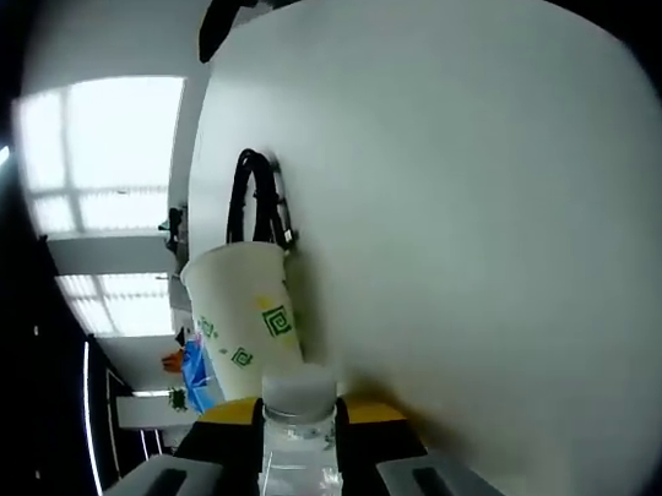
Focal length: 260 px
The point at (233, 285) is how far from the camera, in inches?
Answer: 5.2 in
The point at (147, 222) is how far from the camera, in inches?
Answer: 89.3 in
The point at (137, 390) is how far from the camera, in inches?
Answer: 151.2 in
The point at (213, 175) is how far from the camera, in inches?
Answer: 20.7 in
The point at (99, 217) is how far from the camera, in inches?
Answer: 74.7 in
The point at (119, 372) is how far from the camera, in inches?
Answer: 139.8 in
